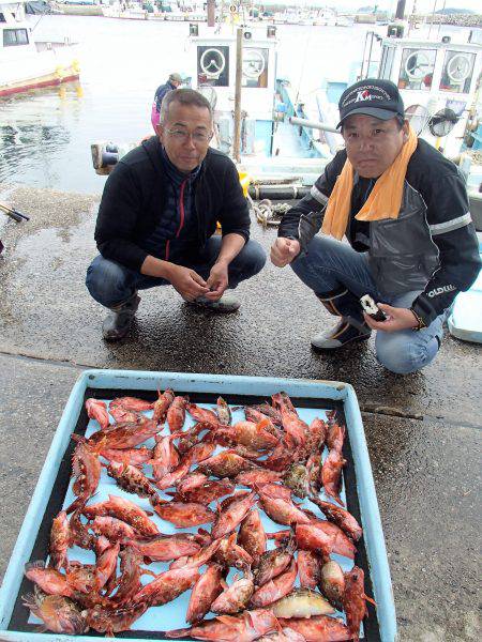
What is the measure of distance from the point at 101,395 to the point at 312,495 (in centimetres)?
121

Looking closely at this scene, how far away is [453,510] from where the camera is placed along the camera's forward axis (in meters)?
2.27

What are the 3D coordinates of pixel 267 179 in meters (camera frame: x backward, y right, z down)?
(-8.13, 0.44, -2.40)

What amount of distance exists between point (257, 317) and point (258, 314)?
49 mm

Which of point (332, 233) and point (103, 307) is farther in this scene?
point (103, 307)

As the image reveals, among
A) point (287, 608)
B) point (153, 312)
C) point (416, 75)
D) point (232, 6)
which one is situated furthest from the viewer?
point (232, 6)

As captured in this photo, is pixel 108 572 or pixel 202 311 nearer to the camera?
pixel 108 572

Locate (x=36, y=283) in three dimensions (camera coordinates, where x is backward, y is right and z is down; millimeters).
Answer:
(-3969, -1681, -313)

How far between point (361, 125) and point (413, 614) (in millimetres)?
2124

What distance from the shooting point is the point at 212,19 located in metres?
14.7

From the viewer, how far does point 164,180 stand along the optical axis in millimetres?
2967

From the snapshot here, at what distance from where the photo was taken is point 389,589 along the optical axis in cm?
170

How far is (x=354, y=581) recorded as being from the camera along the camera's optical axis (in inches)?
69.1

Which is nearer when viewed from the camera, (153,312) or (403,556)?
(403,556)

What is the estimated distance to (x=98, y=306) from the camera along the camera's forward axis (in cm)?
371

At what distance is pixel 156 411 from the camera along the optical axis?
246 centimetres

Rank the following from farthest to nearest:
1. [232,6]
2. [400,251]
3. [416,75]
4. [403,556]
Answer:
[232,6], [416,75], [400,251], [403,556]

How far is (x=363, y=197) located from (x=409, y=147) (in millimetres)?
389

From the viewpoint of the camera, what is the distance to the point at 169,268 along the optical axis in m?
2.92

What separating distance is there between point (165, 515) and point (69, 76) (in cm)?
3808

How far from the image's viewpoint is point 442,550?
2096mm

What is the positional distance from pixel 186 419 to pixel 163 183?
1.45 metres

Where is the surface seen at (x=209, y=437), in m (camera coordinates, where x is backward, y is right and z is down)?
(-2.38, -0.16, 0.58)
